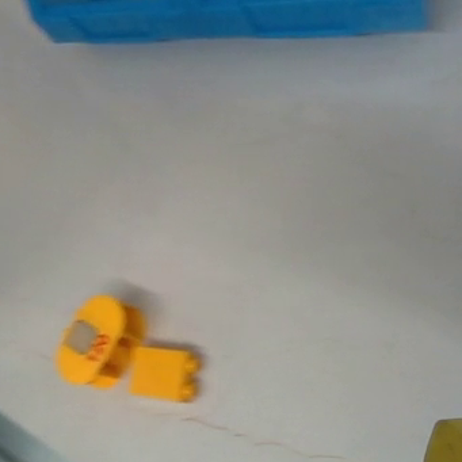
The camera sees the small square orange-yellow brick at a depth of 33.7cm.
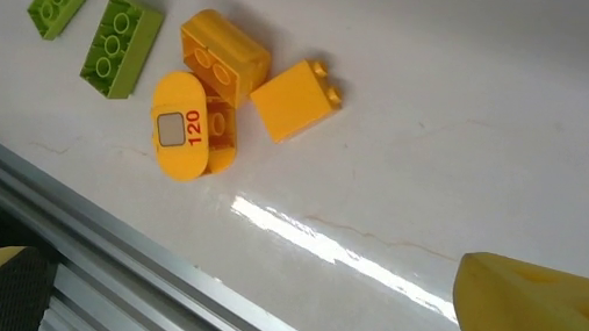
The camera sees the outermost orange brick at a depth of 24.0cm.
